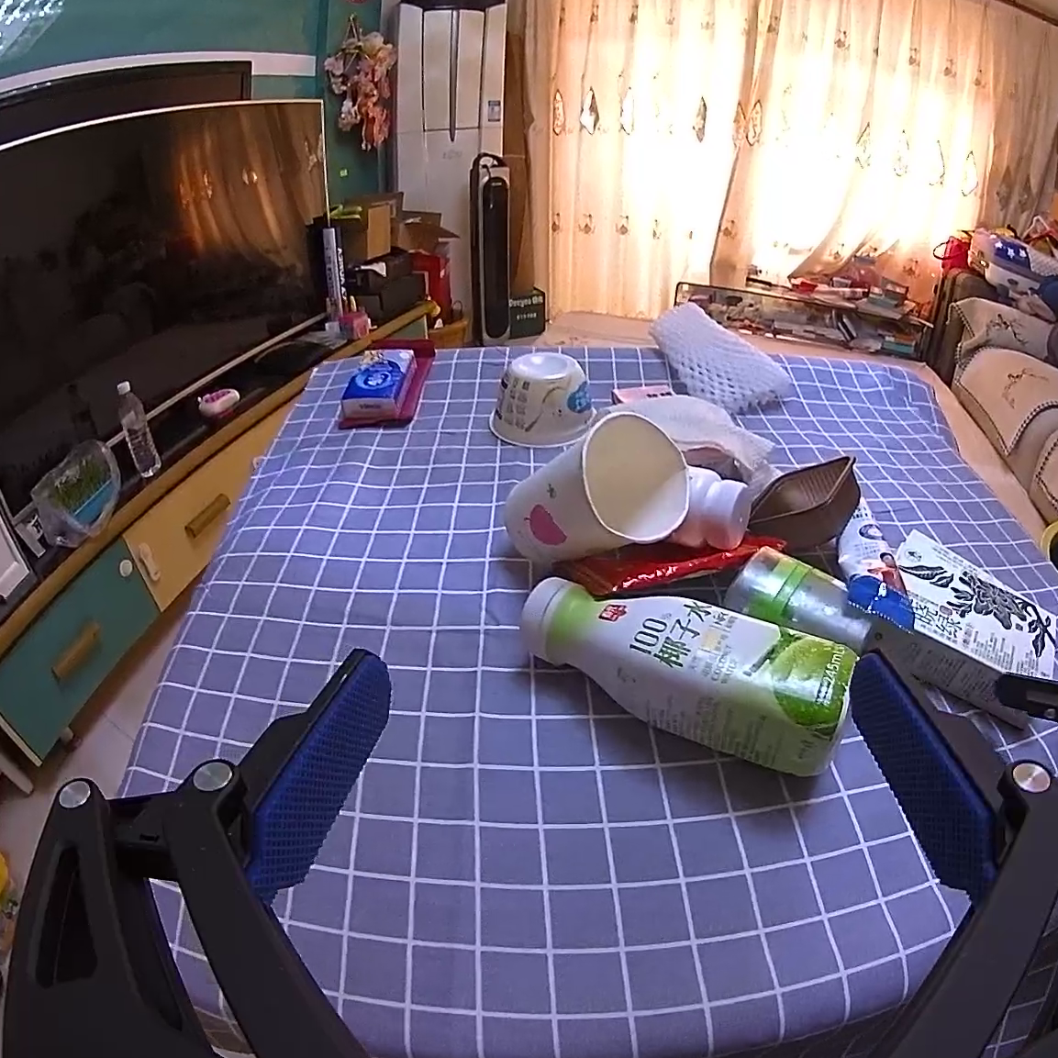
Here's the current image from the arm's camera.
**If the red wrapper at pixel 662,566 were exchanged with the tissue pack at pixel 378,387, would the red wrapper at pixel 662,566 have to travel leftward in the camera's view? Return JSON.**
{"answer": "yes"}

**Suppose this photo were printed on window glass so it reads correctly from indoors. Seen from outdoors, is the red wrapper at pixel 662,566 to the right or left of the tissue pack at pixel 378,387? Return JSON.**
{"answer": "left"}

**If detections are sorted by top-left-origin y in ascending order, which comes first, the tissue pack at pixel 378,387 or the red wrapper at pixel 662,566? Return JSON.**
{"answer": "the tissue pack"}

